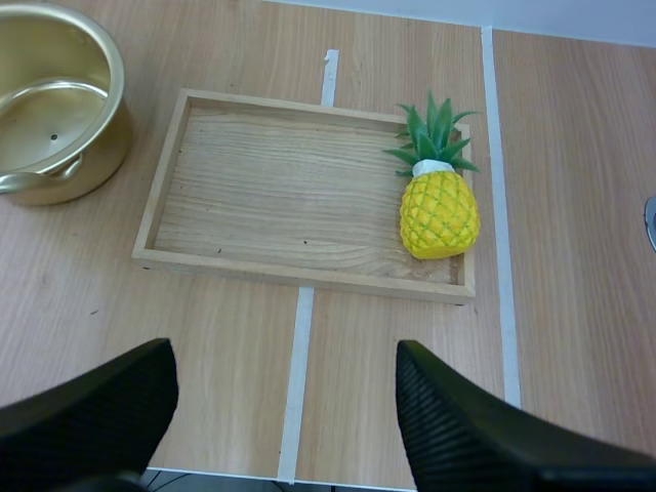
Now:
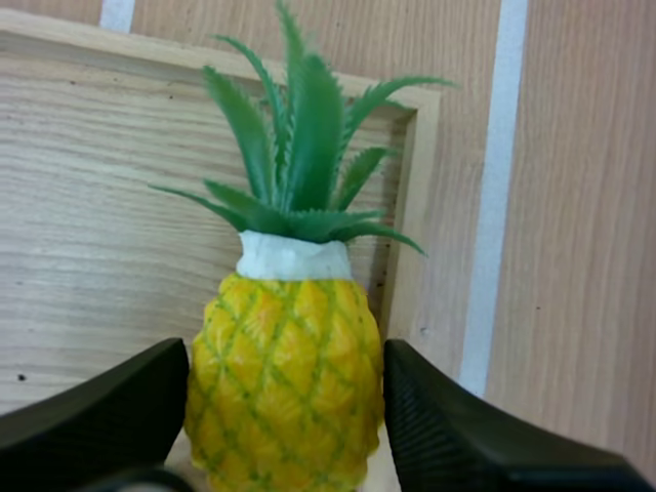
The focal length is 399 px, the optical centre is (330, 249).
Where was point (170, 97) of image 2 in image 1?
[357, 134]
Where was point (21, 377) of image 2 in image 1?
[305, 242]
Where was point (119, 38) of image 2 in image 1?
[344, 110]
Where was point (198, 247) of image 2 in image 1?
[375, 189]
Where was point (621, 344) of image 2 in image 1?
[570, 231]
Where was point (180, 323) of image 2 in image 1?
[370, 219]
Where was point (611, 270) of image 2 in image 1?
[557, 199]
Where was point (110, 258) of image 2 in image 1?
[338, 194]
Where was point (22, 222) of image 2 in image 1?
[300, 181]
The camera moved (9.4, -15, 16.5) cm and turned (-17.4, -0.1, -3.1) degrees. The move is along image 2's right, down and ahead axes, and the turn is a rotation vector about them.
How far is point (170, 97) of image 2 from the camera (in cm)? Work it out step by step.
Match in image 1: (357, 134)
Lens distortion: small
Without the rotation = (357, 134) rotated by (17.4, 0.1, 3.1) degrees = (373, -13)
Disparity in x = 373 - 170 = 203 px
Pixels from centre = 373 - 330 = 43 px
Depth = (focal length * move right - pixels from centre * move ahead) / disparity = (399 * 9.4 - 43 * 16.5) / 203 = (3750.6 - 709.5) / 203 = 3041.1 / 203 = 15.0 cm
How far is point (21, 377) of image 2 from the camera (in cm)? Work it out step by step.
Match in image 1: (305, 242)
Lens distortion: small
Without the rotation = (305, 242) rotated by (17.4, 0.1, 3.1) degrees = (308, 115)
Disparity in x = 308 - 21 = 287 px
Pixels from centre = 308 - 330 = -22 px
Depth = (focal length * move right - pixels from centre * move ahead) / disparity = (399 * 9.4 - (-22) * 16.5) / 287 = (3750.6 - (-363)) / 287 = 4113.6 / 287 = 14.3 cm
